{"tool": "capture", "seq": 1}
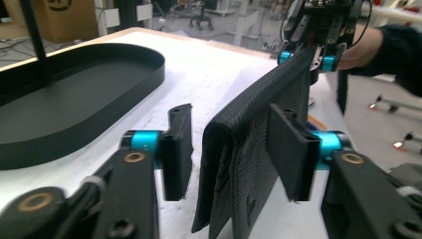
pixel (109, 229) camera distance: 47 millimetres
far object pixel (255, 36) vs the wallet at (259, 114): Pixel (255, 36)
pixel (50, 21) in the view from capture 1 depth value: 2017 millimetres
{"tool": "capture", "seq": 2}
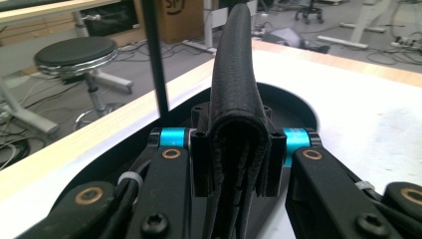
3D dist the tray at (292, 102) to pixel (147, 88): 1500 millimetres
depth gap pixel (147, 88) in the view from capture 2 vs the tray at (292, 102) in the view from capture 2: 1363 millimetres
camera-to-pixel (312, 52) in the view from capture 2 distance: 516 millimetres
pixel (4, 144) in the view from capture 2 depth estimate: 1134 millimetres
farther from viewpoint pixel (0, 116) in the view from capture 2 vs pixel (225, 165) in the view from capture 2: Pixel (0, 116) in the view from capture 2
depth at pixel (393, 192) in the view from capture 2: 59 millimetres
